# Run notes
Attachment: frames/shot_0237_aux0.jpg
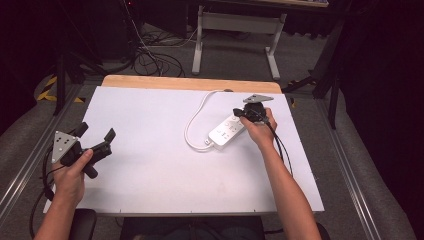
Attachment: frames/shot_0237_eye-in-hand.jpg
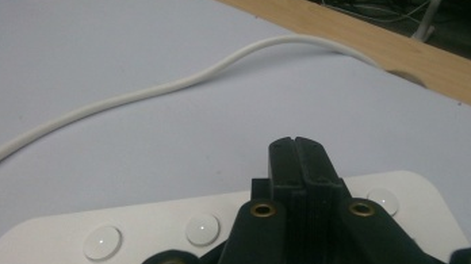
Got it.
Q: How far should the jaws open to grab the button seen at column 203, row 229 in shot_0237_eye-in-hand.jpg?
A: 1.5 cm
